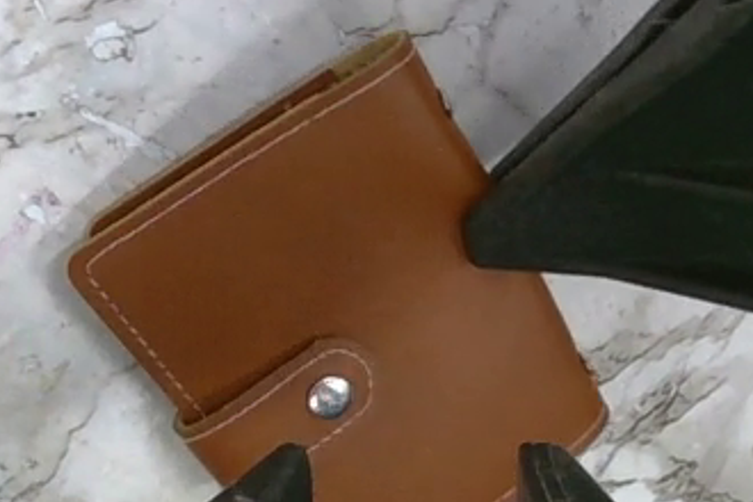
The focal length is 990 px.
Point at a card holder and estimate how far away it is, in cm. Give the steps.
Location: (272, 272)
Endpoints: (184, 442), (465, 254)
Size in the image = √((465 − 184)² + (442 − 254)²) = 338 px
Physical size ≈ 6.8 cm
Distance from the camera = focal length × physical size ÷ size in the image = 990 × 6.8 ÷ 338 = 19.9 cm
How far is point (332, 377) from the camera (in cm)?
20.1
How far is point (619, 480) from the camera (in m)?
0.286
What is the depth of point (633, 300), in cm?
27.5
